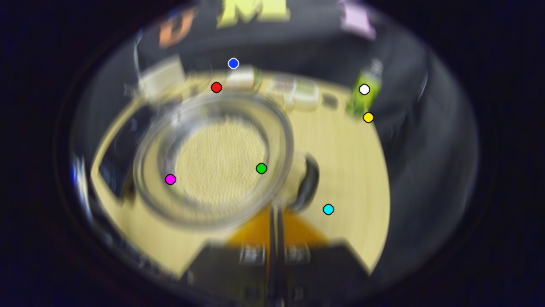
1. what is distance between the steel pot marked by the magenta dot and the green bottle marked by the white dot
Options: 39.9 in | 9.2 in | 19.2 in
19.2 in
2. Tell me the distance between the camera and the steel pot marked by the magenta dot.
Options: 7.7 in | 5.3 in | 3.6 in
7.7 in
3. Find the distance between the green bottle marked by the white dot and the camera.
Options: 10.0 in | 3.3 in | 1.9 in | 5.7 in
10.0 in
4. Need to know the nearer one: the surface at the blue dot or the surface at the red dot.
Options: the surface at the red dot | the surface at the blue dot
the surface at the red dot
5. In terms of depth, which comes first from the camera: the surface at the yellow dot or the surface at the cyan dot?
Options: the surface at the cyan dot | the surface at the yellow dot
the surface at the cyan dot
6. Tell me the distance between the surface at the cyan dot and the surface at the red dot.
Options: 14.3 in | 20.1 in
20.1 in
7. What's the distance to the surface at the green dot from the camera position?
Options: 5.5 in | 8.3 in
8.3 in
